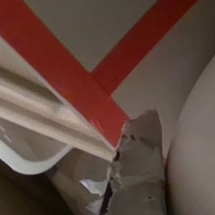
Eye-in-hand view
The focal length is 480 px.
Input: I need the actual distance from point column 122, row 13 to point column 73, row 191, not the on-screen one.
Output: 398 millimetres
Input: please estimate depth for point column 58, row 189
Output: 532 millimetres
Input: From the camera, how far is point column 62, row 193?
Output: 519 millimetres
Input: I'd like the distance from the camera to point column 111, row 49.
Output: 126 millimetres
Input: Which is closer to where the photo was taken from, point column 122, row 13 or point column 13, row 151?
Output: point column 122, row 13
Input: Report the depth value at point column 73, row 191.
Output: 503 millimetres
